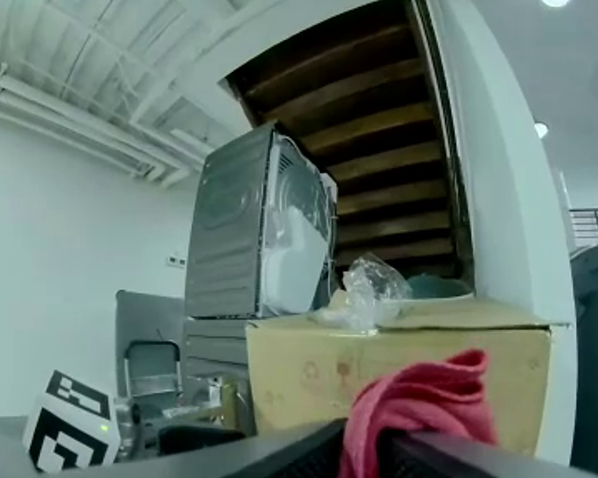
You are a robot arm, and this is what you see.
Q: If you stretched a string from point (175, 164) straight to point (355, 94), how long would it be? [metres] Roughly is fine. Digits only.
A: 1.7
Q: What's the distance to point (435, 84) from the camera position? [metres] Roughly is fine. Digits only.
A: 1.3
Q: Could you estimate how much farther point (420, 194) is from the camera than point (373, 333)? [metres] Roughly is fine. Digits only.
A: 1.4
Q: closer to camera: point (262, 402) or point (320, 368)?
A: point (320, 368)
Q: Where along the depth axis is point (355, 94), counting from the camera? [metres] Roughly is fine. Digits only.
A: 1.6
Q: Give an estimate of the distance between point (262, 402) and point (373, 333). [metres] Roughly is fine. Digits only.
A: 0.3
Q: Let me know the depth of point (175, 164). [metres] Roughly is fine. Digits only.
A: 2.4
Q: How far is point (320, 368) away from point (435, 84)? [metres] Roughly is fine. Digits only.
A: 1.7
